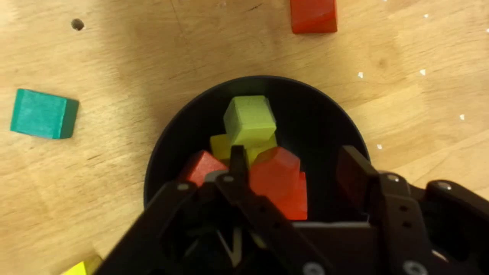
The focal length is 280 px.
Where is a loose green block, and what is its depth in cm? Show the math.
Position in the image: (42, 115)
Opposite edges: (39, 137), (48, 93)
Apparent size = sqrt((48 - 39)^2 + (137 - 93)^2) = 45 px
Physical size: about 3.3 cm
Depth = focal length * physical size / apparent size = 280 * 3.3 / 45 = 20.5 cm
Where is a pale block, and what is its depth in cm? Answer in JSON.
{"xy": [252, 118], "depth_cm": 21.3}
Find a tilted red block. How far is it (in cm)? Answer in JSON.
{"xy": [202, 168], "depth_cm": 21.9}
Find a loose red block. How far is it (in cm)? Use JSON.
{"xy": [313, 16], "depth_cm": 24.5}
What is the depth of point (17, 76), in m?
0.227
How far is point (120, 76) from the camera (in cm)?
24.1
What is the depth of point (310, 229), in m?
0.094
